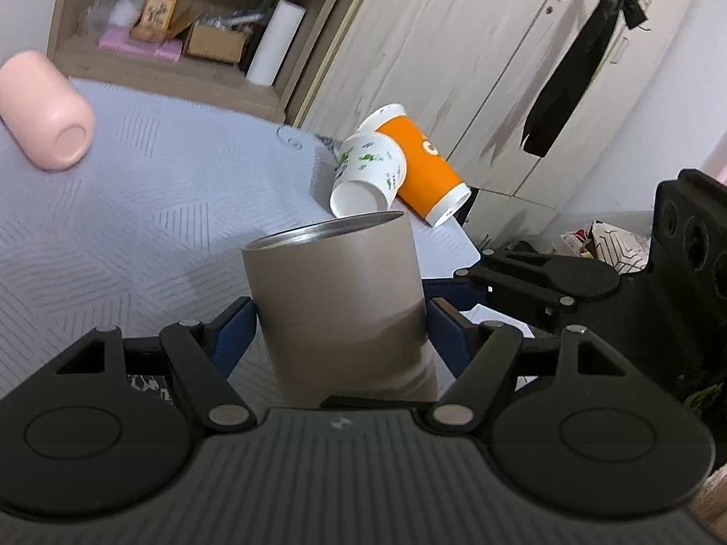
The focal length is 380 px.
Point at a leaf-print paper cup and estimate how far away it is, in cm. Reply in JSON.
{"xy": [370, 181], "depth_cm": 32.6}
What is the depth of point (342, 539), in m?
0.035
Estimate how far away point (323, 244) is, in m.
0.129
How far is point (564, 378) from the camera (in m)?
0.062
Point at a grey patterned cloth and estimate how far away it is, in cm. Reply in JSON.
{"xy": [78, 232], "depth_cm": 20.5}
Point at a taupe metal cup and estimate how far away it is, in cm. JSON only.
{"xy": [339, 304], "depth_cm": 12.9}
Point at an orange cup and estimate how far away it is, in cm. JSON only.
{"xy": [426, 171], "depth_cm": 40.7}
